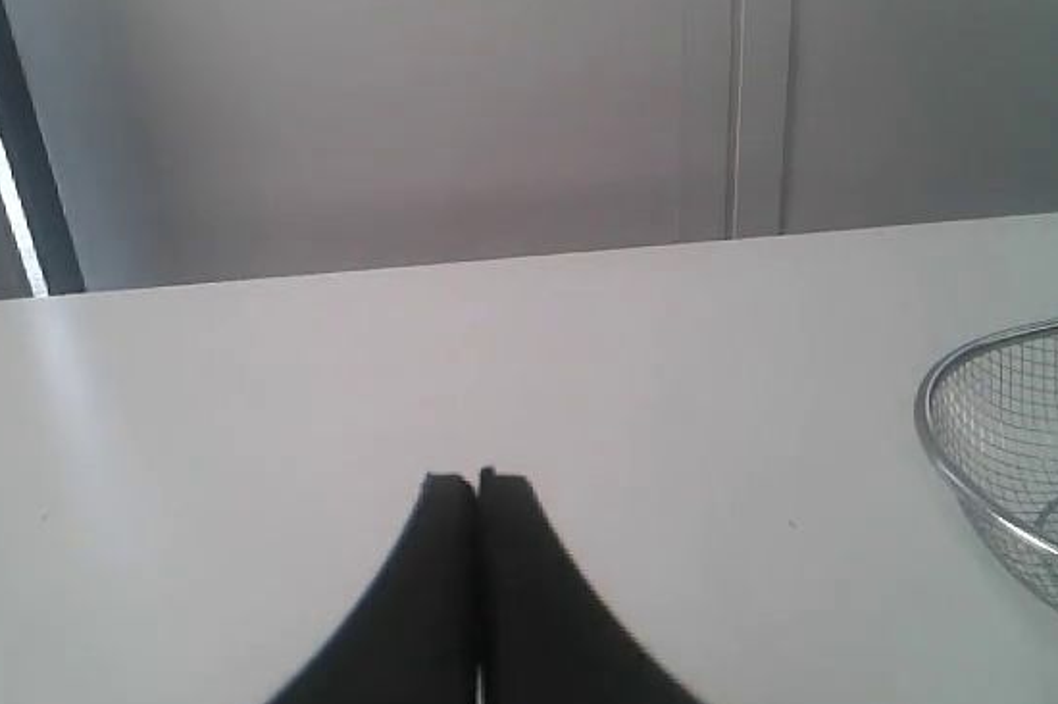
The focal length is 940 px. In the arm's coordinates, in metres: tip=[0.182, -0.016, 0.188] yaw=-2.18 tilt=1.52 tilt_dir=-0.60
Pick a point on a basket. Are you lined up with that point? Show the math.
Basket: pixel (997, 408)
Where the gripper would land if lowered vertically: below the image
Gap right in the image ≈ 0.231 m
Gap up in the image ≈ 0.278 m
Image right, in the arm's axes = (cos(yaw), sin(yaw)) = (cos(-2.18), sin(-2.18)) = (-0.572, -0.820)
Image up, in the arm's axes = (-sin(yaw), cos(yaw)) = (0.820, -0.572)
Move = gap right × image right + gap up × image up = 0.231 × (-0.572, -0.820) + 0.278 × (0.820, -0.572) = (0.096, -0.348) m
Target = tip + move = (0.182, -0.016) + (0.096, -0.348) = (0.278, -0.364) m
Length of the move = √(0.096² + (-0.348)²) = 0.361 m
Lined up (within 0.02 m)? 0.361 ≥ 0.02, so no
